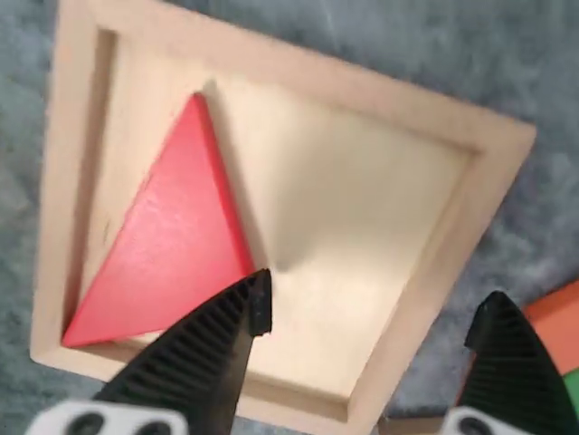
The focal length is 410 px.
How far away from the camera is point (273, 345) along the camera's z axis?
0.14 m

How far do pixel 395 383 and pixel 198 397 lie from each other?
0.262ft

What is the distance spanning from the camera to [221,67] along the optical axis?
0.356ft

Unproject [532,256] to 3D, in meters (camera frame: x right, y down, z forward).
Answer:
(0.072, 0.012, 0.127)

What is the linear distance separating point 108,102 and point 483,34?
103mm

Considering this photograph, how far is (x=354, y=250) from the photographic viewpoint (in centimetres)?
12.7

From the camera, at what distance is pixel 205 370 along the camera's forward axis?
0.290ft

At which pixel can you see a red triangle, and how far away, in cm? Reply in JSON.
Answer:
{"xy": [167, 258], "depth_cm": 12.9}

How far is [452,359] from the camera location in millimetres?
143

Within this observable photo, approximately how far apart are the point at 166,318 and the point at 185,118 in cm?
6.7

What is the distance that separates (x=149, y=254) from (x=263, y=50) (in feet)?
0.23

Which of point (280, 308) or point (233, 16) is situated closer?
point (233, 16)

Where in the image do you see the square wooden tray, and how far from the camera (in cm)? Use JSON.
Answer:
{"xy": [362, 91], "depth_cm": 10.3}

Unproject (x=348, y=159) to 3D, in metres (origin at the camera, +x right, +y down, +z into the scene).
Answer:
(0.014, -0.017, 0.117)

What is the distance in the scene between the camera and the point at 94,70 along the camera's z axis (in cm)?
10.7

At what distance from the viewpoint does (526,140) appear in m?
0.10

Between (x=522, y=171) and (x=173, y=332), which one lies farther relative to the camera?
(x=522, y=171)

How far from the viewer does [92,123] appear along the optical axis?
114 mm

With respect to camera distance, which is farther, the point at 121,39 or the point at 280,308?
the point at 280,308
